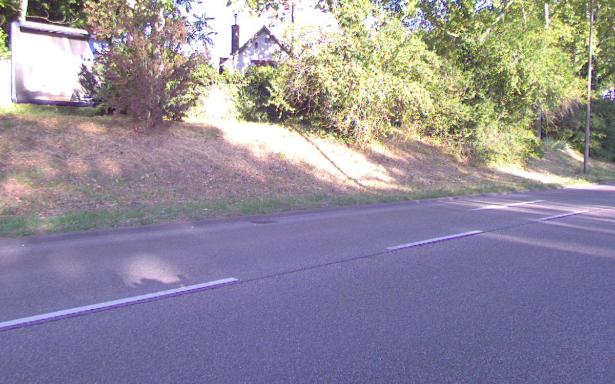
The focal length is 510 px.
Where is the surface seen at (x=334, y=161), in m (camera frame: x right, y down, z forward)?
(0.94, -1.09, 18.78)

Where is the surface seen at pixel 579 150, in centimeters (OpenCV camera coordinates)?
(1984, -306, 3955)

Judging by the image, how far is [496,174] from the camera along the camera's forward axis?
24.0m

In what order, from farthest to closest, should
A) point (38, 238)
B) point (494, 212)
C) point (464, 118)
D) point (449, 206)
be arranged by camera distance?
point (464, 118) > point (449, 206) > point (494, 212) > point (38, 238)

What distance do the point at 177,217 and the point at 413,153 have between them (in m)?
15.5

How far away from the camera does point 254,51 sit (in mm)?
33903

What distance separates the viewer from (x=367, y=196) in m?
14.8

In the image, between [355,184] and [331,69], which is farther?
[331,69]

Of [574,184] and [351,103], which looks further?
[574,184]

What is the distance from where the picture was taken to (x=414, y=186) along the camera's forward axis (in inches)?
710

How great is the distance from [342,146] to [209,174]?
7.92 metres

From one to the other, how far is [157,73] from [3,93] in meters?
6.75

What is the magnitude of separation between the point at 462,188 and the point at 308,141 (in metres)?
5.76

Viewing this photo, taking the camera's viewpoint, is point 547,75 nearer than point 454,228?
No

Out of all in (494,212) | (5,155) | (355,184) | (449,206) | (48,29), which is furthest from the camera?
(48,29)

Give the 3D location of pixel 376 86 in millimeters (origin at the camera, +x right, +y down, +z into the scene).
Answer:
(2429, -3639, 18300)

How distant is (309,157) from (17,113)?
1023 centimetres

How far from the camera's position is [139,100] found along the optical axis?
14.1m

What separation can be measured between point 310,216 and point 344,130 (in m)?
10.8

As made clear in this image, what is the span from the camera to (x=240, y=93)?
24.7 m

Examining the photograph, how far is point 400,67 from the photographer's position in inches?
804

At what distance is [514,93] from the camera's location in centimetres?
2688

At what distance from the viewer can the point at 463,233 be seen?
380 inches
